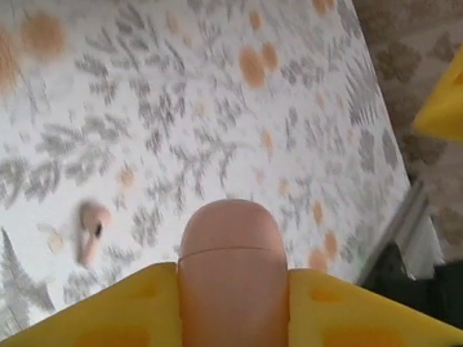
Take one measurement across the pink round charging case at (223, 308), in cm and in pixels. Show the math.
Physical size: about 1.7 cm
Edges: (181, 309), (288, 308)
Size in the image = sqrt((288 - 181)^2 + (309 - 308)^2) = 107 px
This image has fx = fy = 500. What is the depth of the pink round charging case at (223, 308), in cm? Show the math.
Depth = focal length * physical size / size in the image = 500 * 1.7 / 107 = 7.9 cm
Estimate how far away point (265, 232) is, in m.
0.088
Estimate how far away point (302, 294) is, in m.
0.082
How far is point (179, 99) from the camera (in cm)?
37.4
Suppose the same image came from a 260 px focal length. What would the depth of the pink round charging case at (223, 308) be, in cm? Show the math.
Depth = focal length * physical size / size in the image = 260 * 1.7 / 107 = 4.1 cm
